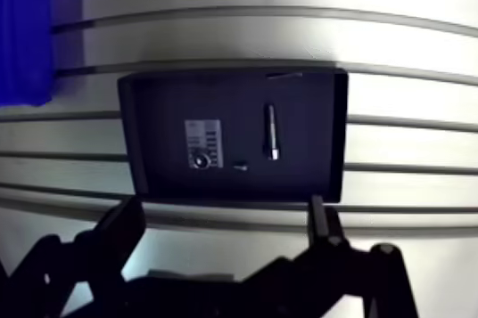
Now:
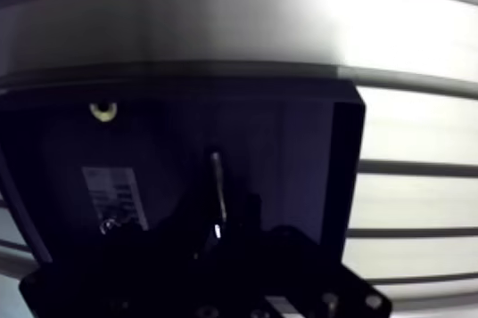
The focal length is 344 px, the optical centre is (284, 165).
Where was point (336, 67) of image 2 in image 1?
[335, 62]
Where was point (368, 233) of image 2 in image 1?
[360, 168]
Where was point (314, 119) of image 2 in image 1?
[324, 89]
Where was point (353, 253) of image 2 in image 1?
[349, 182]
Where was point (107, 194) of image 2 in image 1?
[199, 139]
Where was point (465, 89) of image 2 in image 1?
[409, 73]
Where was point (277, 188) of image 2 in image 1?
[305, 130]
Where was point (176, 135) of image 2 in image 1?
[249, 99]
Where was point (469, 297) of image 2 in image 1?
[442, 230]
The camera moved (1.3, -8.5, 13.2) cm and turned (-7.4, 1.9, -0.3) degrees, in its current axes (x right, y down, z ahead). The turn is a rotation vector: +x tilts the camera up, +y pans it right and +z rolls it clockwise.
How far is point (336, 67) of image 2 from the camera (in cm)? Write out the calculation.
Match in image 1: (335, 62)
Lens distortion: small
With the camera's turn undone = (335, 62) rotated by (7.4, -1.9, 0.3) degrees = (326, 12)
Shift in y = 12 − 67 = -55 px
Pixels from centre = 12 − 165 = -153 px
Depth = (focal length × move down − pixels from centre × move ahead) ÷ shift = (344 × (-8.5) − (-153) × 13.2) ÷ (-55) = (-2924 − (-2019.6)) ÷ (-55) = -904.4 ÷ (-55) = 16.4 cm
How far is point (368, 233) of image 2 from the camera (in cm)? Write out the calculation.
Match in image 1: (360, 168)
Lens distortion: small
With the camera's turn undone = (360, 168) rotated by (7.4, -1.9, 0.3) degrees = (349, 124)
Shift in y = 124 − 233 = -109 px
Pixels from centre = 124 − 165 = -41 px
Depth = (focal length × move down − pixels from centre × move ahead) ÷ shift = (344 × (-8.5) − (-41) × 13.2) ÷ (-109) = (-2924 − (-541.2)) ÷ (-109) = -2382.8 ÷ (-109) = 21.9 cm
